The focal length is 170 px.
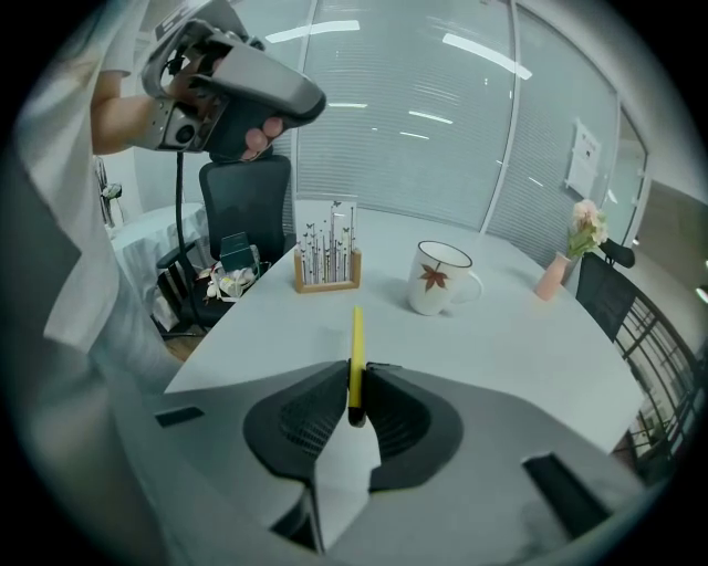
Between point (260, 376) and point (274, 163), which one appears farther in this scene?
point (274, 163)

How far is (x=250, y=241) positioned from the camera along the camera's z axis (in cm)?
88.1

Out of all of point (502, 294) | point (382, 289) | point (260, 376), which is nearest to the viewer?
point (260, 376)

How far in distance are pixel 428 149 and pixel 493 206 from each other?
479 millimetres

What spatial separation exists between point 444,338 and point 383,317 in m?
0.092

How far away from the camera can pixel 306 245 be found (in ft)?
0.802

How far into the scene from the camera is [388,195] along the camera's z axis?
82.8cm

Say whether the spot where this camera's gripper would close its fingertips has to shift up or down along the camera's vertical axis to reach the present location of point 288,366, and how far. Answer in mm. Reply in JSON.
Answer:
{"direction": "down", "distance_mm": 41}

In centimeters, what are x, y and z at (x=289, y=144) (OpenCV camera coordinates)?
(-36.0, -75.2, 74.6)

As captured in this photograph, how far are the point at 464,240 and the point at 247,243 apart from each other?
1.001 m

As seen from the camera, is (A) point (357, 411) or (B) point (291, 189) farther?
(B) point (291, 189)

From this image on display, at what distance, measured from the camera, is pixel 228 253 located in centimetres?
64.0

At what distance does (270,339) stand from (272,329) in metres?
0.016

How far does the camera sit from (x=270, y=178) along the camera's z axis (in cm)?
77.5

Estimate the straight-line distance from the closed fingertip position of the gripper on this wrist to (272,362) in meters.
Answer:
0.106

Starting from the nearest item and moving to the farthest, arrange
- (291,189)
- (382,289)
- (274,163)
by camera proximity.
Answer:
(382,289)
(274,163)
(291,189)

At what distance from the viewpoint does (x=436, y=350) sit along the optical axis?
0.637 ft

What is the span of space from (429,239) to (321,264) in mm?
456

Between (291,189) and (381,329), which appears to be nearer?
(381,329)

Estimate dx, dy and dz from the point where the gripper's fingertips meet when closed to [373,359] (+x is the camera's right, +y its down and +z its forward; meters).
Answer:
(0.029, 0.039, 0.073)

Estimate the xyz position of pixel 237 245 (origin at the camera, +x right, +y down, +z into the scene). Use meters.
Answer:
(-0.566, -0.161, 0.707)

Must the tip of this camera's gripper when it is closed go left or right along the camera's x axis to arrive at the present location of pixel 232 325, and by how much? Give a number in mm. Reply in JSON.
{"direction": "left", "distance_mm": 156}

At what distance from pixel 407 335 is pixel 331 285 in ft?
0.459

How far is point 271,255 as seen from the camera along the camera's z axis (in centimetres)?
95.0

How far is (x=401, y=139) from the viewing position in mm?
665

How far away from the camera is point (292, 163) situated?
79.7 cm

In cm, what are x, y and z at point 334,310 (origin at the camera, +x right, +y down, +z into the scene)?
(-2.8, 4.5, 23.9)
